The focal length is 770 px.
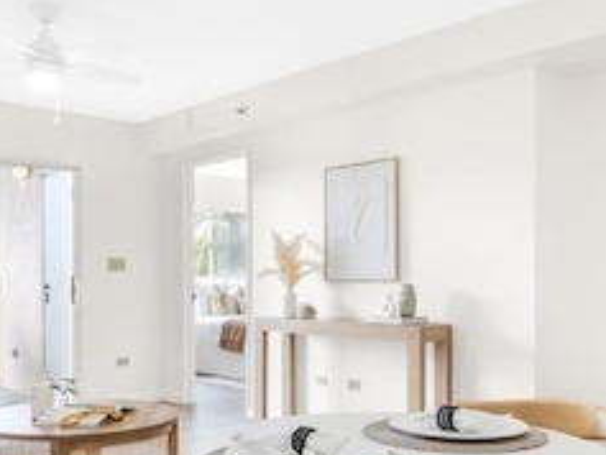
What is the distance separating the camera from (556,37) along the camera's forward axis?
3.96 meters

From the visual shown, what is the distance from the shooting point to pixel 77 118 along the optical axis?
646 centimetres

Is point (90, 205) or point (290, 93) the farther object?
point (90, 205)

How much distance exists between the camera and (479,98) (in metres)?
4.58

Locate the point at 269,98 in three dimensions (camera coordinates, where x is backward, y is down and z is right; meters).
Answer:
(-5.59, -0.91, -0.24)

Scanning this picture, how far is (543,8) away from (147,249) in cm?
402

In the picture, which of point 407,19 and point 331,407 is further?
point 331,407

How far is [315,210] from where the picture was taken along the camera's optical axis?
5.56 meters

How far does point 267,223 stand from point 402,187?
1319mm

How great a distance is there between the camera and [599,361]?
427 cm

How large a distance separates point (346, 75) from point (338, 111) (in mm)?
378

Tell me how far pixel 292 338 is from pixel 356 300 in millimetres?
555

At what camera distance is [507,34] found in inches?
164

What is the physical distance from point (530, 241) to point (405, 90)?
1.26 meters

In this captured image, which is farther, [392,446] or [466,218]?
[466,218]

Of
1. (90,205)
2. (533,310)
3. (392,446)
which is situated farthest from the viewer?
(90,205)

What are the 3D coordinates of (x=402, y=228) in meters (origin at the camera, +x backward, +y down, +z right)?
(-4.97, 0.02, 0.64)

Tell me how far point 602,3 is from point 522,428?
2.74 m

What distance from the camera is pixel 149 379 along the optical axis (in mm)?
6715

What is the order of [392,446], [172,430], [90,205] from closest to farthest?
[392,446] → [172,430] → [90,205]

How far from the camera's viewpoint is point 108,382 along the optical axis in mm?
6426

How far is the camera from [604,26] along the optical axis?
3.77 metres

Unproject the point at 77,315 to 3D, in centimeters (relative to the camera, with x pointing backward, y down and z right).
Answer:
(-633, 75, -189)
